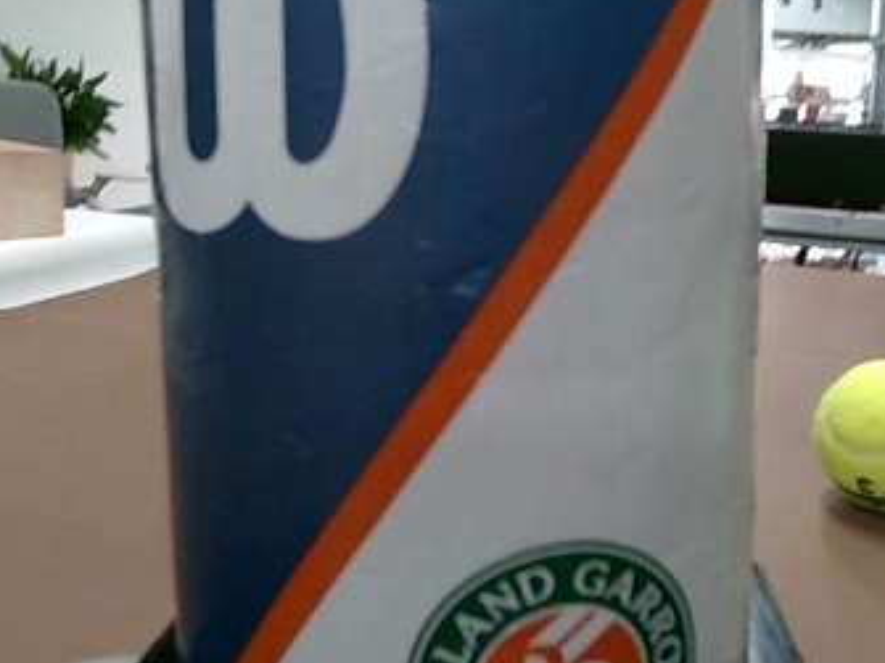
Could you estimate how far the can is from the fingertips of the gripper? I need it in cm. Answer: 9.7 cm
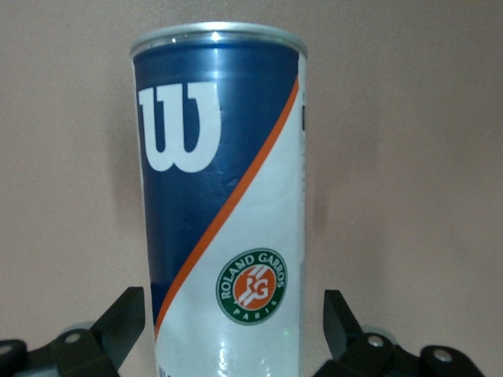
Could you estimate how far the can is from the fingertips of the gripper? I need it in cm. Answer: 8.8 cm
